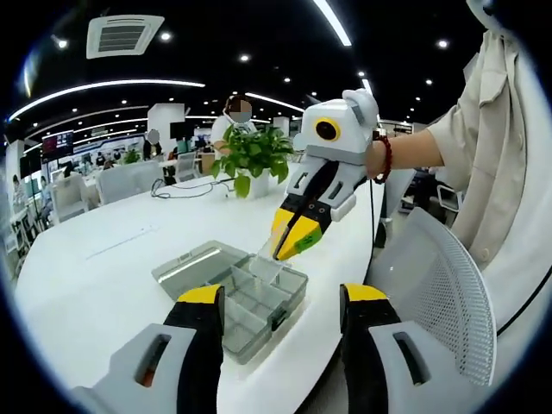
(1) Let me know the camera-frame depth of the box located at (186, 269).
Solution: ~28.8 cm.
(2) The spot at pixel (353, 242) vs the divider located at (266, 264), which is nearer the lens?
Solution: The divider located at (266, 264).
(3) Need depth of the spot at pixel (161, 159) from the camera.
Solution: ~339.6 cm.
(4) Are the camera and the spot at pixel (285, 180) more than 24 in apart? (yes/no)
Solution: Yes.
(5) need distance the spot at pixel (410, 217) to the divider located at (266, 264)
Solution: ~28.7 cm.
